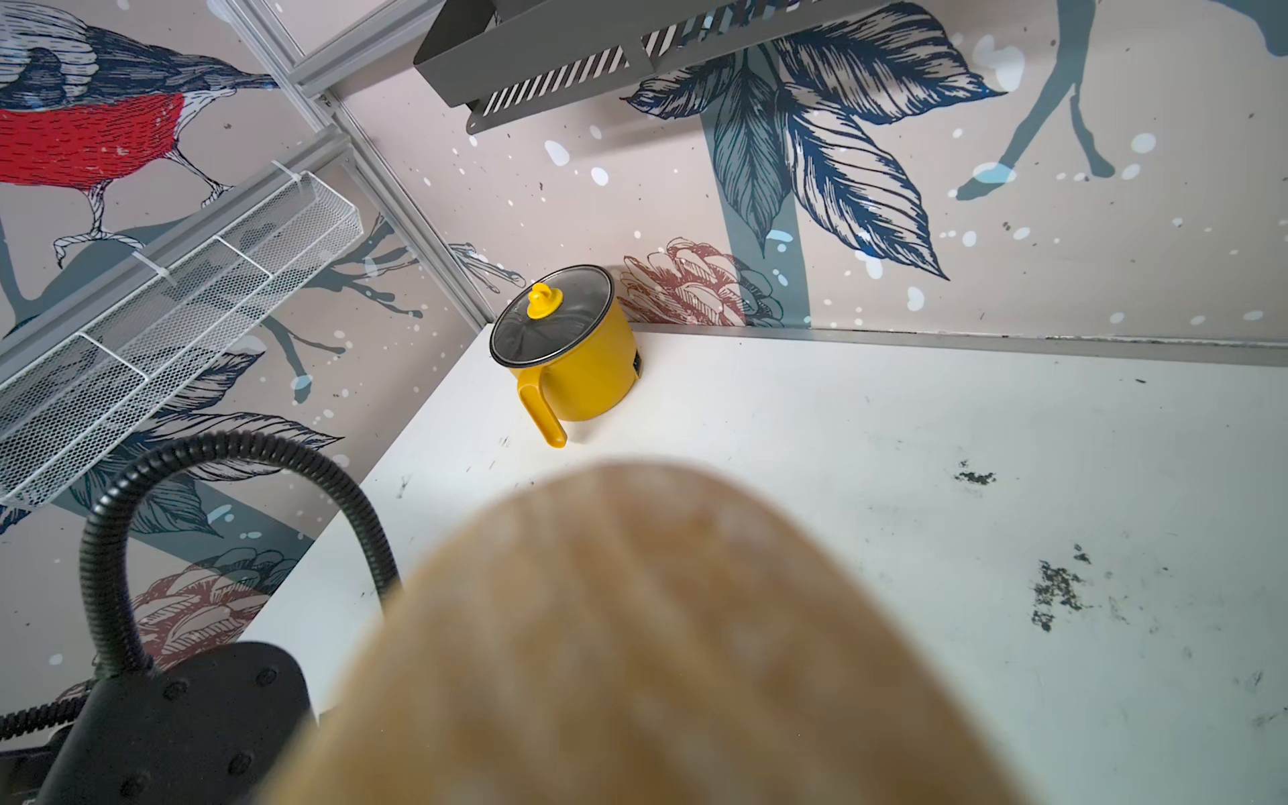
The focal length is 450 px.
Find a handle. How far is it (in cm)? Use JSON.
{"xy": [530, 378], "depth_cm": 50.9}
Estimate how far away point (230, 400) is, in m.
0.629
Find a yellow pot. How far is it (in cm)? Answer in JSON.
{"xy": [561, 333], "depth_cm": 52.6}
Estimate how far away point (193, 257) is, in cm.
53.9
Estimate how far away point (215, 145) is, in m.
0.583
